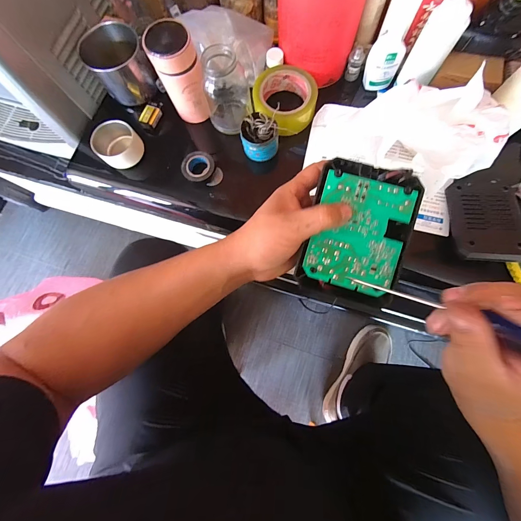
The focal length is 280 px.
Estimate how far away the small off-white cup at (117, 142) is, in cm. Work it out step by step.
Edge pixels: (96, 127), (139, 163)
True span: about 9.3 cm
Span in the image = sqrt((139 - 96)^2 + (163 - 127)^2) = 56 px
Depth = focal length * true span / span in the image = 280 * 9.3 / 56 = 46.5 cm
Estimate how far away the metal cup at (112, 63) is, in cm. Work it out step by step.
Edge pixels: (90, 28), (152, 97)
True span: about 15.6 cm
Span in the image = sqrt((152 - 90)^2 + (97 - 28)^2) = 93 px
Depth = focal length * true span / span in the image = 280 * 15.6 / 93 = 47.0 cm
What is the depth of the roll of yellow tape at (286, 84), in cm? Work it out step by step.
Edge pixels: (285, 64), (285, 136)
True span: about 12.0 cm
Span in the image = 136 - 64 = 72 px
Depth = focal length * true span / span in the image = 280 * 12.0 / 72 = 46.7 cm
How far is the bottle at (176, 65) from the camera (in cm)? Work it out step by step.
Edge pixels: (155, 21), (208, 119)
True span: about 16.8 cm
Span in the image = sqrt((208 - 155)^2 + (119 - 21)^2) = 111 px
Depth = focal length * true span / span in the image = 280 * 16.8 / 111 = 42.4 cm
